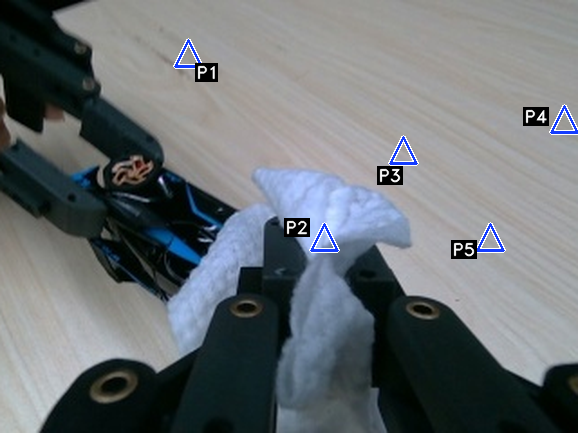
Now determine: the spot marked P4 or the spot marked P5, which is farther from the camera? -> the spot marked P4
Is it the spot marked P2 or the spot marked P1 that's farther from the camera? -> the spot marked P1
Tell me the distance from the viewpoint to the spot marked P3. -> 0.247m
